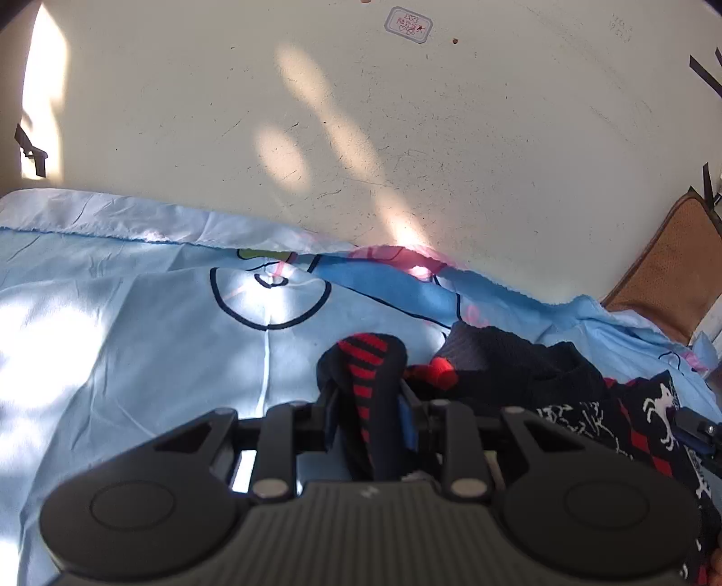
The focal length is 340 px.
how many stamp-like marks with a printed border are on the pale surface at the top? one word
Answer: One
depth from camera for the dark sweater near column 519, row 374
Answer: About 203 millimetres.
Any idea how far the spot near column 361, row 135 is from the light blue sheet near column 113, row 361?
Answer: About 234 millimetres.
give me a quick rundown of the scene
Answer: A crumpled dark patterned garment lies on a printed sheet, with the black gripper in front of it at the bottom of the view. Behind the sheet is a scuffed, plain upright surface with patches of sunlight on it. A brown flat piece is partly visible at the right edge.
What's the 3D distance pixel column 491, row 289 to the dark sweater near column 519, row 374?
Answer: About 121 millimetres.
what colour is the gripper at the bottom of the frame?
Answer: The gripper is black.
